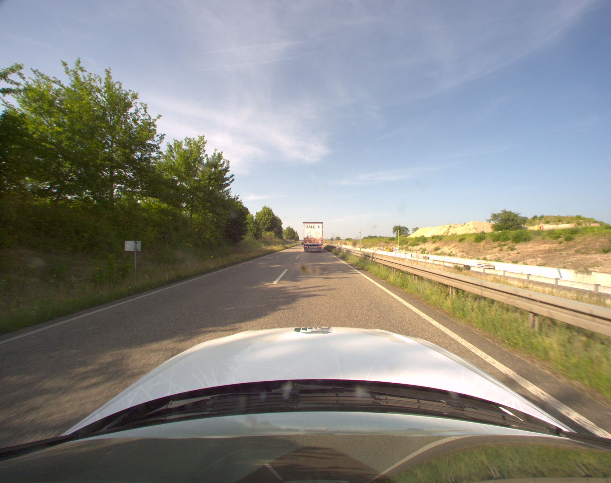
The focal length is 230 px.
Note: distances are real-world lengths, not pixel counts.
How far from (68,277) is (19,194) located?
3.47m

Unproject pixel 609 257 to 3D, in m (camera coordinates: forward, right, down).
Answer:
(32.35, 42.42, 2.48)

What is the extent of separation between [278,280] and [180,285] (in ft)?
11.6

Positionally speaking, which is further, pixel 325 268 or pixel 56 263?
pixel 325 268

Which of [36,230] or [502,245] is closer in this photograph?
[36,230]

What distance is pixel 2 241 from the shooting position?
7.68 metres

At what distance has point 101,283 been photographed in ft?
26.7

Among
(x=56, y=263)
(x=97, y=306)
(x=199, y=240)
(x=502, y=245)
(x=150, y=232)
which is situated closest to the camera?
(x=97, y=306)

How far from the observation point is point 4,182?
7.12 m

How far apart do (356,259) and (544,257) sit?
4531 centimetres

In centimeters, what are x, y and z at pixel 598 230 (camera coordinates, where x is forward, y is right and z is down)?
(3966, 5004, -171)

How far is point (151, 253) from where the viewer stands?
13937 mm

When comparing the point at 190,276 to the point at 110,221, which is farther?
the point at 110,221

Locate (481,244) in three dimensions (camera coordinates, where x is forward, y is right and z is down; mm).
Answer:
(60643, 45477, 1157)

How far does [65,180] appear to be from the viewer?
941 cm

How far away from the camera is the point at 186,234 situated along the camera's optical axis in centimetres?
1828

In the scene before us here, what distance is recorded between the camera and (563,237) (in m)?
43.5

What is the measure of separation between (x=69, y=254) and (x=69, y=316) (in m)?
5.44

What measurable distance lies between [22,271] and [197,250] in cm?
1160

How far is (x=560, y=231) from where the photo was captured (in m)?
45.1

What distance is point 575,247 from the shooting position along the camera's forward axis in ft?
127

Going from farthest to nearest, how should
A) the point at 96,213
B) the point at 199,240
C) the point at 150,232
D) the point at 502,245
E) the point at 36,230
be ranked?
1. the point at 502,245
2. the point at 199,240
3. the point at 150,232
4. the point at 96,213
5. the point at 36,230

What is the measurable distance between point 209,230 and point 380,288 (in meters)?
20.8
